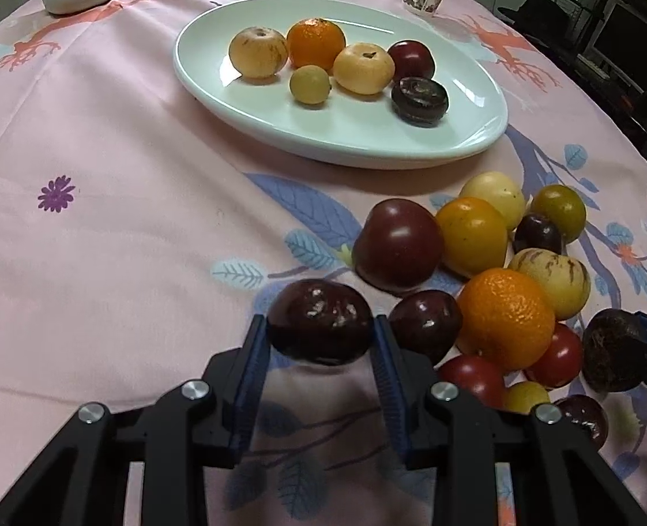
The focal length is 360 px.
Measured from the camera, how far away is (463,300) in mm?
131

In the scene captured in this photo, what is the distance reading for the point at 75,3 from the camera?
0.950ft

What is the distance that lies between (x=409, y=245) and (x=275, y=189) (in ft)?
0.263

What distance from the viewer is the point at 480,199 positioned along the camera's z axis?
159 mm

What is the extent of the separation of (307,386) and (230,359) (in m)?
0.042

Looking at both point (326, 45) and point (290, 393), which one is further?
point (326, 45)

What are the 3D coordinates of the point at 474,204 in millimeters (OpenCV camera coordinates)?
(72, -27, 155)

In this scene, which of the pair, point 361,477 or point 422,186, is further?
point 422,186

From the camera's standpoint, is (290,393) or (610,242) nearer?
(290,393)

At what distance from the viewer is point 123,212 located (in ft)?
0.510

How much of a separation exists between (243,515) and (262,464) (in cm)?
2.2

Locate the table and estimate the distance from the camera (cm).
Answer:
(88, 225), 14.7 cm

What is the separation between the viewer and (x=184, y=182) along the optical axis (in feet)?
0.562

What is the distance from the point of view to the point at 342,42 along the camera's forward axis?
0.751 ft

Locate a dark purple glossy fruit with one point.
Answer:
[319,329]

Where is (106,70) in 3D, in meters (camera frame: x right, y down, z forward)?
(-0.180, -0.156, 0.220)

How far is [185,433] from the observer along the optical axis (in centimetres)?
6.6

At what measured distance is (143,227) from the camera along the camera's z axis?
0.503 feet

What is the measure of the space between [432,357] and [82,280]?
0.149m
